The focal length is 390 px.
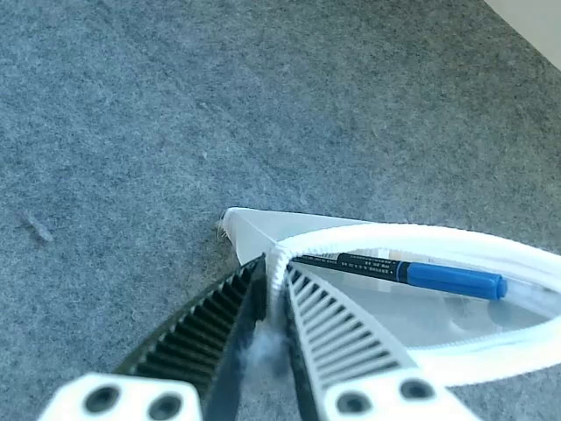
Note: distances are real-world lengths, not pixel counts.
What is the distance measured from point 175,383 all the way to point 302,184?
0.897 ft

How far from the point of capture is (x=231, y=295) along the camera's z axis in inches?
4.67

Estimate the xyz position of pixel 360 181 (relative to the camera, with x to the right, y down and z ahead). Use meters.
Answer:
(0.073, -0.026, 0.353)

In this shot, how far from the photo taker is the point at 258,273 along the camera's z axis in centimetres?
12.7

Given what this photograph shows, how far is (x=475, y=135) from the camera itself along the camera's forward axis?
387 millimetres

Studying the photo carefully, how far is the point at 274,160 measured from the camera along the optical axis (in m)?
0.343

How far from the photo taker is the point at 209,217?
32.1 cm

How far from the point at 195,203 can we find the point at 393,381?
26.1 centimetres

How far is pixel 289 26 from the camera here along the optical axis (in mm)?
378

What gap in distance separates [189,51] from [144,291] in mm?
210

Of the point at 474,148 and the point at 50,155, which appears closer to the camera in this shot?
the point at 50,155

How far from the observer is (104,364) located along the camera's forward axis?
0.281 meters

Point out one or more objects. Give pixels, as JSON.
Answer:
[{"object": "blue pen", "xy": [438, 279]}]

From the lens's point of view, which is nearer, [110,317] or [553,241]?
[110,317]

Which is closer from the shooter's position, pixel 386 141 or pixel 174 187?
pixel 174 187

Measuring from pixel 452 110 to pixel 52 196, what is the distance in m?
0.364

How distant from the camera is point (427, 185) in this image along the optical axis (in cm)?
36.4

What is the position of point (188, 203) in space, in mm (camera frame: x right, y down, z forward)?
(-73, -6, 320)
